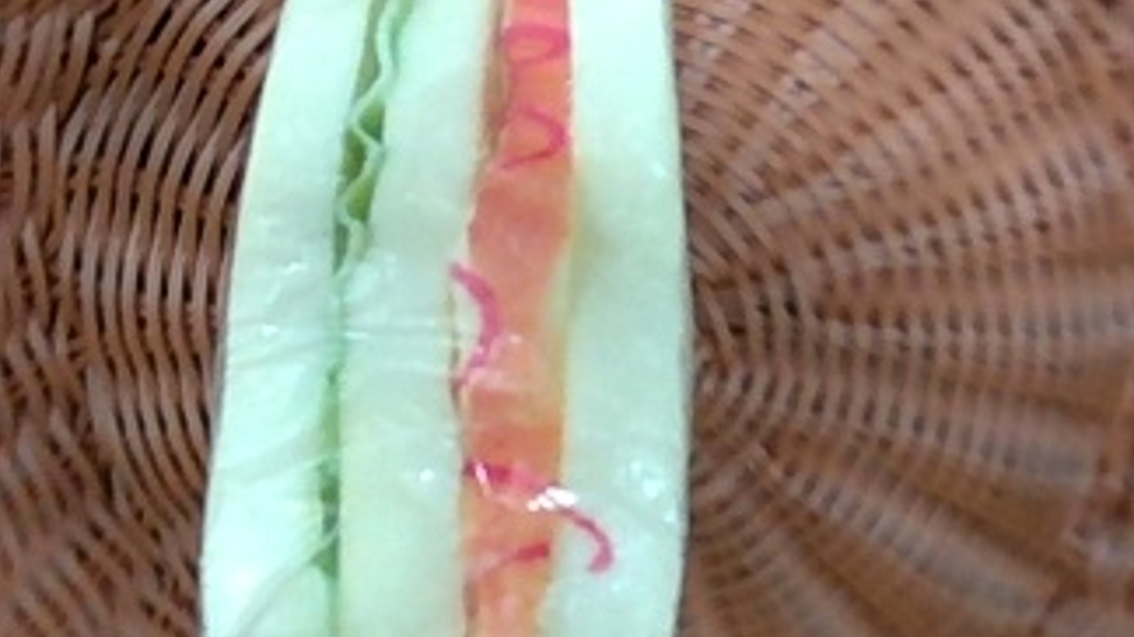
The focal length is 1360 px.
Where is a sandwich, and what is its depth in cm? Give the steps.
Position in the image: (449, 558)
Edges: (209, 493), (688, 503)
Size in pixels = sqrt((688 - 209)^2 + (503 - 493)^2) = 479 px
True size: about 4.8 cm
Distance from the camera = focal length * true size / size in pixels = 1360 * 4.8 / 479 = 13.6 cm
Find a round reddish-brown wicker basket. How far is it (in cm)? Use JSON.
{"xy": [1072, 138], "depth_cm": 24.9}
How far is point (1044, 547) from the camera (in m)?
0.27
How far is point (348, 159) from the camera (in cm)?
15.0
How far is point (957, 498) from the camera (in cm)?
27.0
